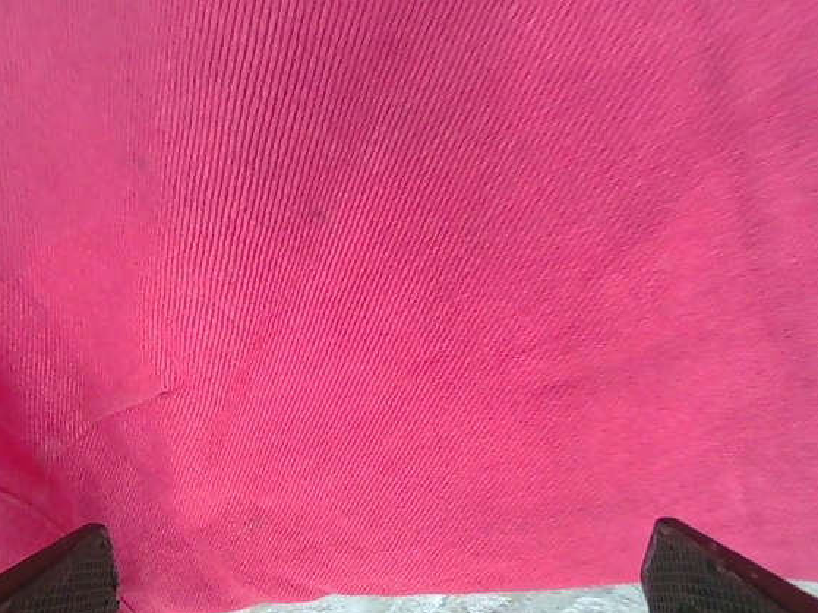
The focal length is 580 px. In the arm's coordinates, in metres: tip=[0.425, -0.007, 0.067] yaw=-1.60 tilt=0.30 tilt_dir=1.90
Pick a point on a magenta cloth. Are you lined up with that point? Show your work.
Magenta cloth: at (334, 296)
Where the gripper would land: (445, 361)
Gap right in the picture: about -0.028 m
Gap up in the picture: about 0.015 m
Picture right, in the arm's axes = (cos(yaw), sin(yaw)) = (cos(-1.60), sin(-1.60)) = (-0.029, -1.000)
Picture up, in the arm's axes = (-sin(yaw), cos(yaw)) = (1.000, -0.029)
Move = gap right * picture right + gap up * picture up = -0.028 * (-0.029, -1.000) + 0.015 * (1.000, -0.029) = (0.016, 0.028) m
Goal = tip + move = (0.425, -0.007) + (0.016, 0.028) = (0.441, 0.021) m
Length of the move = sqrt(0.016^2 + 0.028^2) = 0.032 m
Lined up (within 0.02 m)? 0.032 >= 0.02, so no
